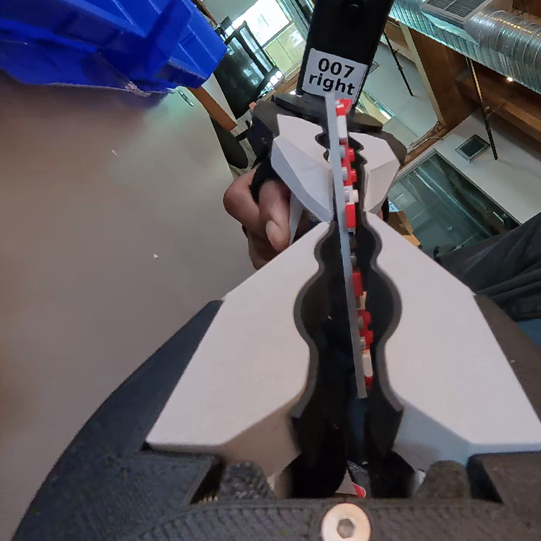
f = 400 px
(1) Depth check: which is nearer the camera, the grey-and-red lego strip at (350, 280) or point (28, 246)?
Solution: The grey-and-red lego strip at (350, 280)
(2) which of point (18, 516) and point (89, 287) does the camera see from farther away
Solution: Point (89, 287)
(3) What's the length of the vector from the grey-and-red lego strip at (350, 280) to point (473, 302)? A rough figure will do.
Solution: About 51 mm
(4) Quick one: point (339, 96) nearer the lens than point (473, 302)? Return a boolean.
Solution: False
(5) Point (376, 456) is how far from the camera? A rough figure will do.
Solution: About 289 mm
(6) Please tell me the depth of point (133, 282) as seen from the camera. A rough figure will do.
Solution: About 238 mm
